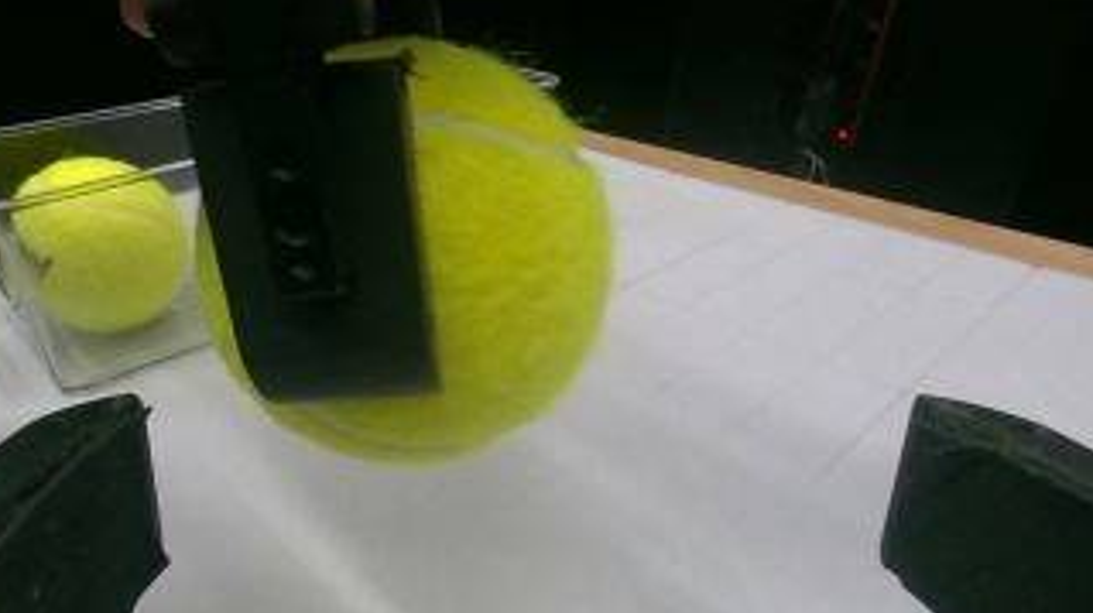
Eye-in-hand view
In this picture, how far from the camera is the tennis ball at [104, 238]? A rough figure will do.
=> 25 centimetres.
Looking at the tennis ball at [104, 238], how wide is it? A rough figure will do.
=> 5 centimetres.
